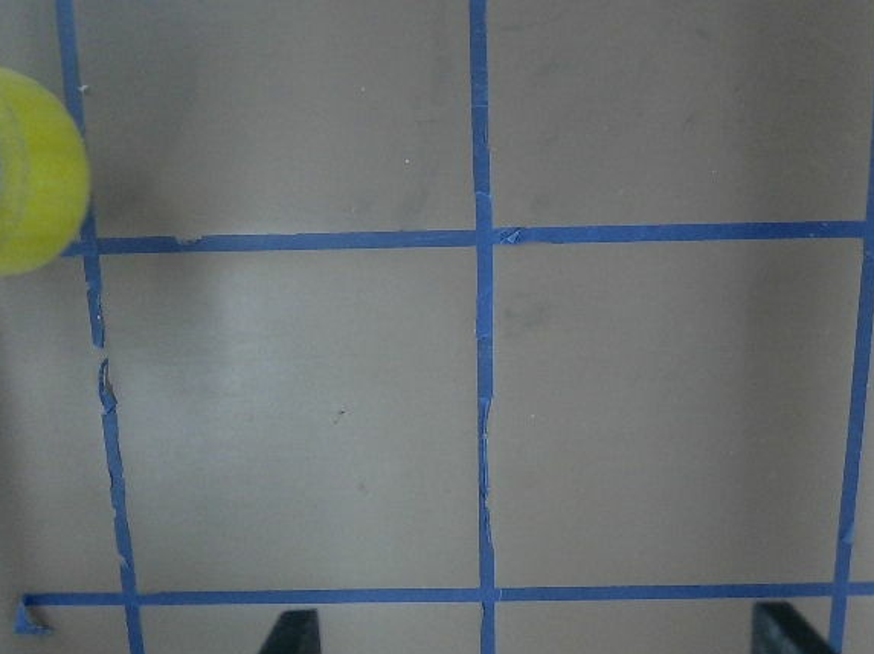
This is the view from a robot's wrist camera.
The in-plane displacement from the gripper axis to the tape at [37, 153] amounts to 23 cm left and 14 cm up.
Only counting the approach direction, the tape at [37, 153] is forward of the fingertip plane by 21 cm.
